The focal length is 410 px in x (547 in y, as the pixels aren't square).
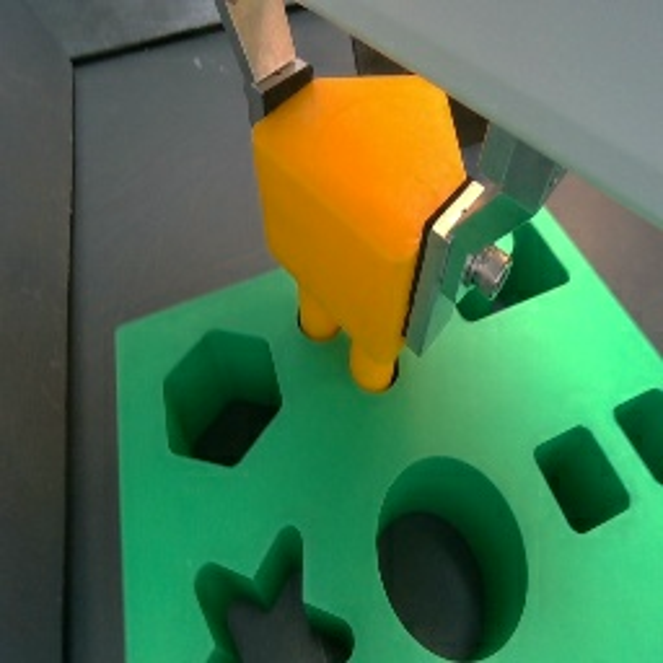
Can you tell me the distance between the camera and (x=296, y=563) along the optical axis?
0.573 ft

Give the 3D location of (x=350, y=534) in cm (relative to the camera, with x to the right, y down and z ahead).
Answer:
(1.0, 5.5, 14.7)

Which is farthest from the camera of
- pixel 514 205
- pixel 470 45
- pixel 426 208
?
pixel 426 208

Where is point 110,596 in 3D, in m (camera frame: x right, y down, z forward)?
(-0.097, 0.090, 0.183)

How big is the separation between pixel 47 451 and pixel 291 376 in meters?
0.134

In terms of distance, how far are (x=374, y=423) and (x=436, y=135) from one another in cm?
8.5

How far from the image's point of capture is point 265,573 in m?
0.151

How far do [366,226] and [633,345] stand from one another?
0.483 feet

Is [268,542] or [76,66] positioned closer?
[268,542]

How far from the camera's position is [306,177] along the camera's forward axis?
124 millimetres

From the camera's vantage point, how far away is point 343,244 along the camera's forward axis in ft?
0.404

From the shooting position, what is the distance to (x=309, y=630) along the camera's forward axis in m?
0.173

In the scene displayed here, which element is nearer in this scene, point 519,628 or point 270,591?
point 519,628

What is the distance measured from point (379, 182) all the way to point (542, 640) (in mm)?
123

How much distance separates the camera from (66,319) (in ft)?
0.834

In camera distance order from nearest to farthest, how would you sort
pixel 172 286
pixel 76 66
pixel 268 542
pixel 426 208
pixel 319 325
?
pixel 426 208 → pixel 268 542 → pixel 319 325 → pixel 172 286 → pixel 76 66

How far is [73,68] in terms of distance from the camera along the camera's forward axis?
0.402 metres

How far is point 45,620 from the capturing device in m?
0.171

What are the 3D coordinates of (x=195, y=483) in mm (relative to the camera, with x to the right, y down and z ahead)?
(-50, 43, 157)

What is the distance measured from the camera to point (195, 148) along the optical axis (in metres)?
0.334

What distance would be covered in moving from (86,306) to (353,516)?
0.683ft

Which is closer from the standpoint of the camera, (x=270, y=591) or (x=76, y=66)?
(x=270, y=591)
